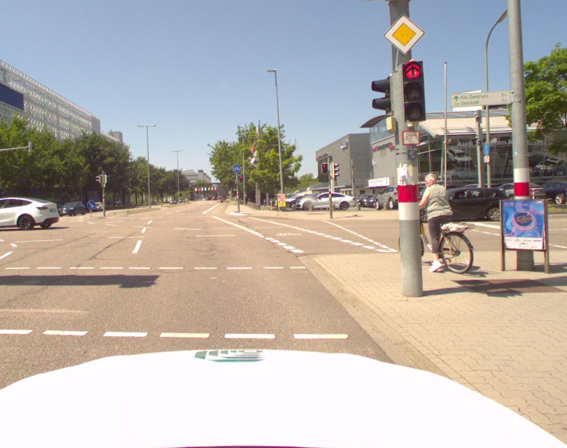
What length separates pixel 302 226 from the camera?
18018 millimetres

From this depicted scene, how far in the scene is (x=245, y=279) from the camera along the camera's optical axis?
24.5ft

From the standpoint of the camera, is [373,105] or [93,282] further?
[93,282]

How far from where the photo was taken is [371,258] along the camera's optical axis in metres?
9.54

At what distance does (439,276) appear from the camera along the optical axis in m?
7.63

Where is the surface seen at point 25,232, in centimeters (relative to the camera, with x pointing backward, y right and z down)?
(-1799, -1186, 42)

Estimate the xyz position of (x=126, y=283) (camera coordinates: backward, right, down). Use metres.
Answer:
(-6.93, -2.66, 1.00)

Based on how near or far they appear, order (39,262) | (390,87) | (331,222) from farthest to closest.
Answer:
(331,222), (39,262), (390,87)

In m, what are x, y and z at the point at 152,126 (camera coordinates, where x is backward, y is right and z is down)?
(-48.88, -15.92, -11.69)

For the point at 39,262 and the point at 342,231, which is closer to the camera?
the point at 39,262

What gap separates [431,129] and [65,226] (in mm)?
37206

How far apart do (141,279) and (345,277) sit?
3.53 m

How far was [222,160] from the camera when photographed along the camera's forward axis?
6487 centimetres

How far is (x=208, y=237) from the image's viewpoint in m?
14.1

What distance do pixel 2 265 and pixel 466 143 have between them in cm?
4318

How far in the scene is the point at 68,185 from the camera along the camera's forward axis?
236ft

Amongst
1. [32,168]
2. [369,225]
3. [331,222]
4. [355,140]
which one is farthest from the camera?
[355,140]

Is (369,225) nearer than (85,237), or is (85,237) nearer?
(85,237)

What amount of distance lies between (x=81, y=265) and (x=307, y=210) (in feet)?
71.1

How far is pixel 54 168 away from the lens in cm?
5416

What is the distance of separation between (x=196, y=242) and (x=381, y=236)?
19.3 ft

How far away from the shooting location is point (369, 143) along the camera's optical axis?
7694cm

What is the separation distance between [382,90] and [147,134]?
154ft
